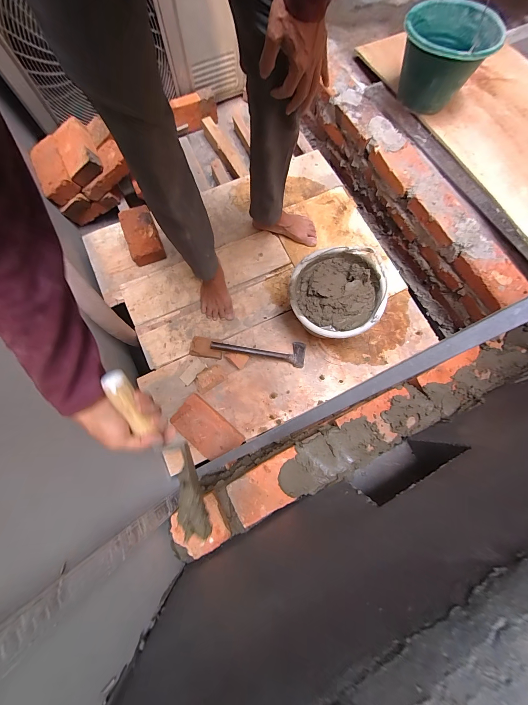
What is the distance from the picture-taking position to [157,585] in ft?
1.563

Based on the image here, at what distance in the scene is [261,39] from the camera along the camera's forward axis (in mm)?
444

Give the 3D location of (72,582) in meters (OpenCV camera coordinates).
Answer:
(-0.218, 0.262, 0.302)

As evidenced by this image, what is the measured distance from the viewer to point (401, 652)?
201 millimetres

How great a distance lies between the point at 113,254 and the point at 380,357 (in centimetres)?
93.0

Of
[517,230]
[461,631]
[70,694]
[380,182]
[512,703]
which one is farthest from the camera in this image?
[380,182]

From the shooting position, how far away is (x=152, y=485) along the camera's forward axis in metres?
0.651

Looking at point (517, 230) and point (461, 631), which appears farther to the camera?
point (517, 230)

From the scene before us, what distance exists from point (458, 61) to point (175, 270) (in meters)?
0.983

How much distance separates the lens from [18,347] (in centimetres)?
28.9

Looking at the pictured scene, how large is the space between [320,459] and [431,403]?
0.976 ft

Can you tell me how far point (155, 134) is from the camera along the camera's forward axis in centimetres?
42.2

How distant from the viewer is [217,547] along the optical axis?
0.564 metres

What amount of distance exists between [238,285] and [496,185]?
82.3 cm

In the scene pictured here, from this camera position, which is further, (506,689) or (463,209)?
(463,209)

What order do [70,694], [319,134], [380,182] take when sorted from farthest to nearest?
[319,134] > [380,182] > [70,694]

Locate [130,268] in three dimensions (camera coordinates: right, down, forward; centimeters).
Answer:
(-44.1, -27.6, 87.5)

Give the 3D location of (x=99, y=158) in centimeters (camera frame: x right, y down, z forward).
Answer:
(-52.2, -61.5, 84.0)

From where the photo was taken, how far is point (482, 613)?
19.8cm

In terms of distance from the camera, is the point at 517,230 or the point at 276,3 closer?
the point at 276,3

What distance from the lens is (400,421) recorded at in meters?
0.622

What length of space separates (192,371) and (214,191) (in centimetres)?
66.0

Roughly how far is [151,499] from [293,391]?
0.450 m
